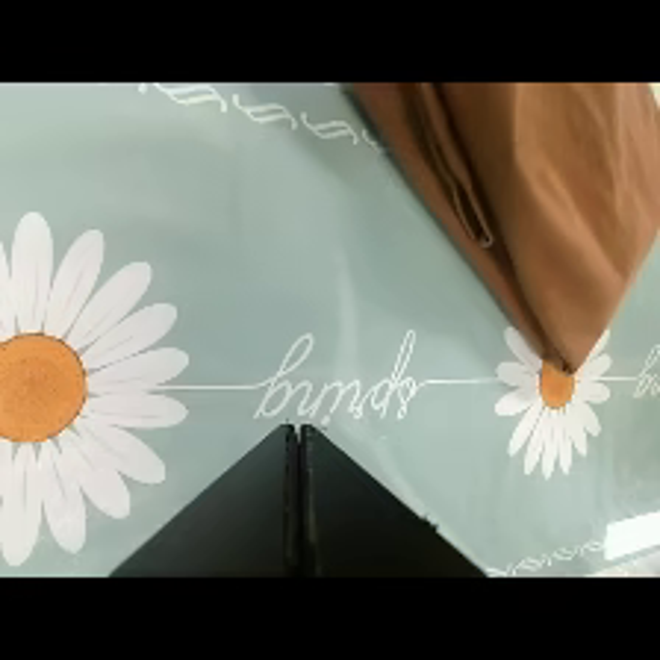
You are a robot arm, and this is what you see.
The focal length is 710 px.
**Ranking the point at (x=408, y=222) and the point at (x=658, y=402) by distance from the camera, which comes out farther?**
the point at (x=658, y=402)

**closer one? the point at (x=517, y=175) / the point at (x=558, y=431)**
the point at (x=517, y=175)

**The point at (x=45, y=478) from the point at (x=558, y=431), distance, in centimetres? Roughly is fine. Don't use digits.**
thirty-one centimetres

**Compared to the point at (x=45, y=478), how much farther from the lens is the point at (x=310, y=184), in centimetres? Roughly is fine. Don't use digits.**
six centimetres

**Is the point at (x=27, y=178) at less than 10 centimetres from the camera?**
nope

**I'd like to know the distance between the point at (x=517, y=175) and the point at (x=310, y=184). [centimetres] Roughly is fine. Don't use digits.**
twelve centimetres

